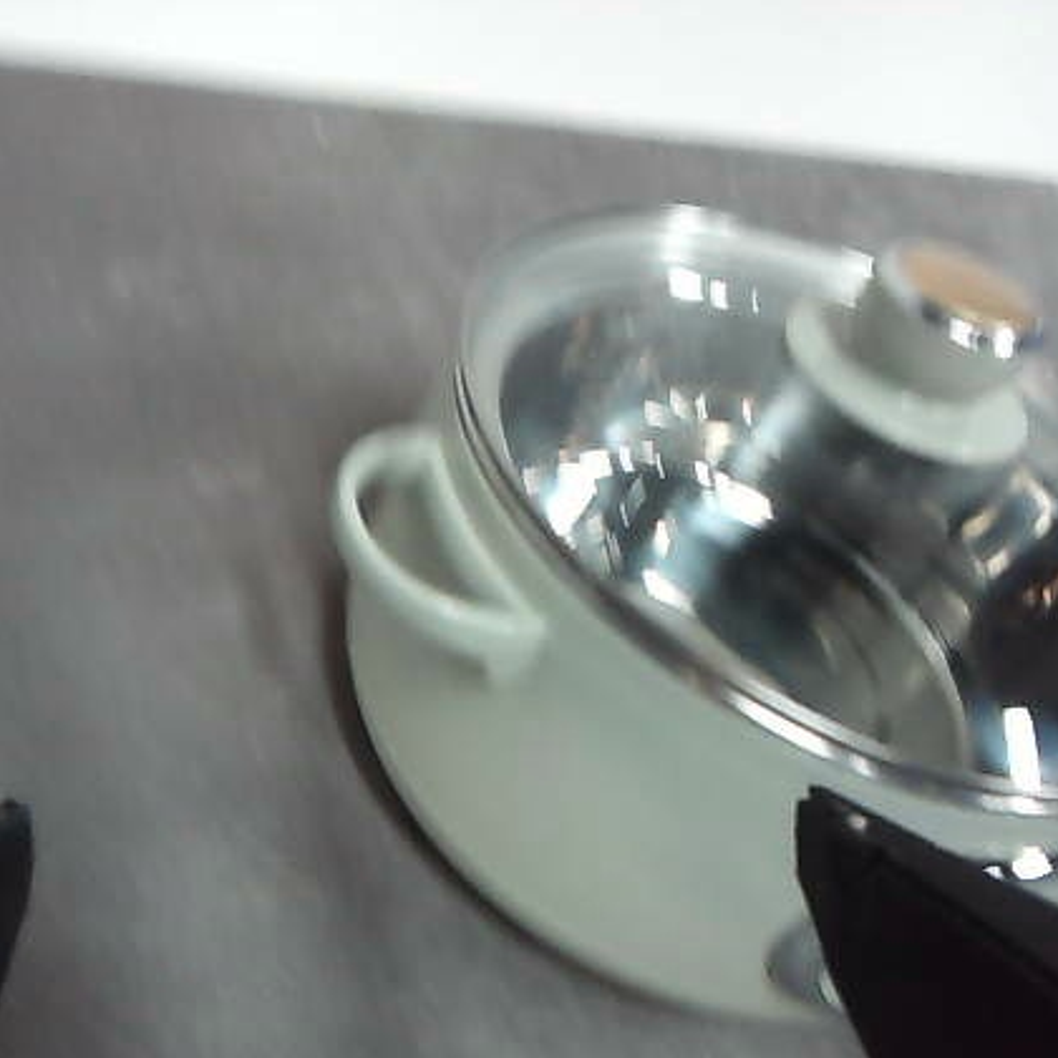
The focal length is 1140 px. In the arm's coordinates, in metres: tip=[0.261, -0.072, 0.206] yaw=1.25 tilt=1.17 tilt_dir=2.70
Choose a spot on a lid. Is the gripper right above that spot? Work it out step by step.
Lid: pixel (943, 598)
Spot straight below the gripper: below the picture
Error right in the picture ≈ 0.225 m
Error up in the picture ≈ 0.217 m
Picture right, in the arm's axes = (cos(yaw), sin(yaw)) = (cos(1.25), sin(1.25)) = (0.315, 0.949)
Picture up, in the arm's axes = (-sin(yaw), cos(yaw)) = (-0.949, 0.315)
Move = error right × picture right + error up × picture up = 0.225 × (0.315, 0.949) + 0.217 × (-0.949, 0.315) = (-0.135, 0.282) m
New position = tip + move = (0.261, -0.072) + (-0.135, 0.282) = (0.126, 0.210) m
Distance to move = √((-0.135)² + 0.282²) = 0.313 m
Lined up (within 0.02 m)? 0.313 ≥ 0.02, so no
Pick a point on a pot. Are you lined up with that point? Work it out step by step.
Pot: pixel (746, 522)
Spot straight below the gripper: below the picture
Error right in the picture ≈ 0.161 m
Error up in the picture ≈ 0.248 m
Picture right, in the arm's axes = (cos(yaw), sin(yaw)) = (cos(1.25), sin(1.25)) = (0.315, 0.949)
Picture up, in the arm's axes = (-sin(yaw), cos(yaw)) = (-0.949, 0.315)
Move = error right × picture right + error up × picture up = 0.161 × (0.315, 0.949) + 0.248 × (-0.949, 0.315) = (-0.185, 0.231) m
New position = tip + move = (0.261, -0.072) + (-0.185, 0.231) = (0.076, 0.159) m
Distance to move = √((-0.185)² + 0.231²) = 0.296 m
Lined up (within 0.02 m)? 0.296 ≥ 0.02, so no
